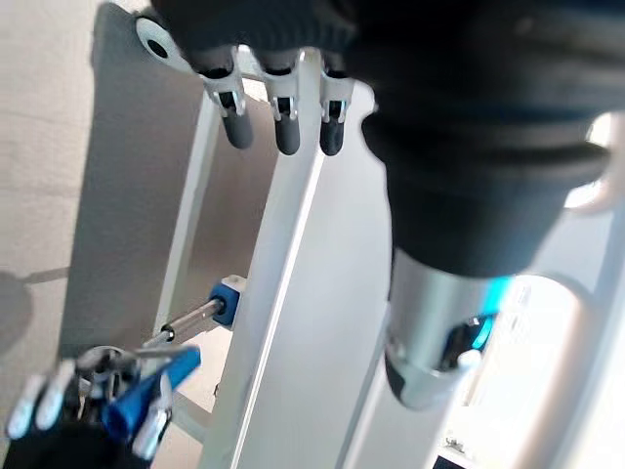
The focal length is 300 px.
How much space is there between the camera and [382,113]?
6.4 centimetres

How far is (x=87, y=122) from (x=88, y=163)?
0.240ft

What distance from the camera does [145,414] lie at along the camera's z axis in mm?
215

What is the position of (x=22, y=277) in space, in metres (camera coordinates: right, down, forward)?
(-0.531, 0.044, 0.541)

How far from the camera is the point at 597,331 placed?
22.9cm

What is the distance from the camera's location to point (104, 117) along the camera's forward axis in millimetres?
573

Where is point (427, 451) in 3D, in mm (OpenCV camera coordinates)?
(80, 149, 228)

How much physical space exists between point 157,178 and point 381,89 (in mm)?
759

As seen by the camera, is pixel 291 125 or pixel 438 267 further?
pixel 291 125

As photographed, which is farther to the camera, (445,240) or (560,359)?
(560,359)

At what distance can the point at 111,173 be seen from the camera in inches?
24.18

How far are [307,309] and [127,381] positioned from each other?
15.4 centimetres

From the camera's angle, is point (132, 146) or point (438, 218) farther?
point (132, 146)

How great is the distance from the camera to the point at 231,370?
1.186ft

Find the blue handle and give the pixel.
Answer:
(147, 392)

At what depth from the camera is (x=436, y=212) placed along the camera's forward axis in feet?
0.208

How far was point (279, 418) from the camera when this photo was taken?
0.957ft

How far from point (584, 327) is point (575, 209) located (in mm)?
90
